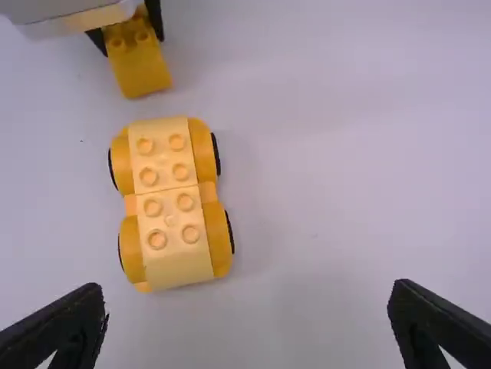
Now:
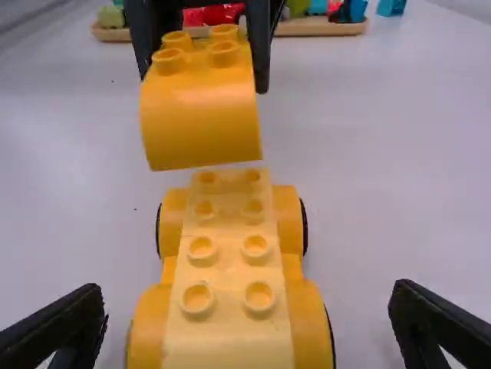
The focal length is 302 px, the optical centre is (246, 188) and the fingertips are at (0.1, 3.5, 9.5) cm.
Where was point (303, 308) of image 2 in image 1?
[214, 219]
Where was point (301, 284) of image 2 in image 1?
[214, 204]
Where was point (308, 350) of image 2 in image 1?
[217, 245]
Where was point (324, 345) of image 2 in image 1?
[225, 238]
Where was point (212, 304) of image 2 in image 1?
[164, 241]
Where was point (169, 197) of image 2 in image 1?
[115, 145]
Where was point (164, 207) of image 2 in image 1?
[113, 153]
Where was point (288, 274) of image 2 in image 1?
[207, 201]
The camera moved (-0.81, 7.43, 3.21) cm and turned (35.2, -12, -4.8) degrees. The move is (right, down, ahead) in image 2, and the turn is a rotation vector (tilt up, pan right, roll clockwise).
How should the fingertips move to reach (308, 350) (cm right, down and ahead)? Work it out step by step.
Match in image 1: (217, 245)
Lens distortion: small
Without the rotation = (217, 245) rotated by (-35.2, 12, 4.8) degrees = (267, 499)
Disparity in y = 499 - 350 = 149 px
Pixels from centre = 499 - 188 = 311 px
Depth = (focal length × move down - pixels from centre × move ahead) / disparity = (302 × 7.43 - 311 × 3.21) / 149 = (2243.86 - 998.31) / 149 = 1245.55 / 149 = 8.4 cm
Right of the camera = (x - centre x) × depth / focal length = (308 - 246) × 8.4 / 302 = 1.7 cm
Down from the camera = (y - centre y) × depth / focal length = (350 - 188) × 8.4 / 302 = 4.5 cm
From the fingertips = (right, down, depth) - fingertips = (1.7, 4.5, 8.4) - (0.1, 3.5, 9.5) = (1.6, 1.0, -1.1) cm
Between the fingers? yes
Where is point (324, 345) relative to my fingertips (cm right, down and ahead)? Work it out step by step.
Match in image 1: (225, 238)
Lens distortion: small
Without the rotation = (225, 238) rotated by (-35.2, 12, 4.8) degrees = (279, 488)
Disparity in y = 488 - 345 = 143 px
Pixels from centre = 488 - 188 = 300 px
Depth = (focal length × move down - pixels from centre × move ahead) / disparity = (302 × 7.43 - 300 × 3.21) / 143 = (2243.86 - 963) / 143 = 1280.86 / 143 = 9.0 cm
Right of the camera = (x - centre x) × depth / focal length = (324 - 246) × 9.0 / 302 = 2.3 cm
Down from the camera = (y - centre y) × depth / focal length = (345 - 188) × 9.0 / 302 = 4.7 cm
From the fingertips = (right, down, depth) - fingertips = (2.3, 4.7, 9.0) - (0.1, 3.5, 9.5) = (2.2, 1.2, -0.5) cm
Between the fingers? maybe
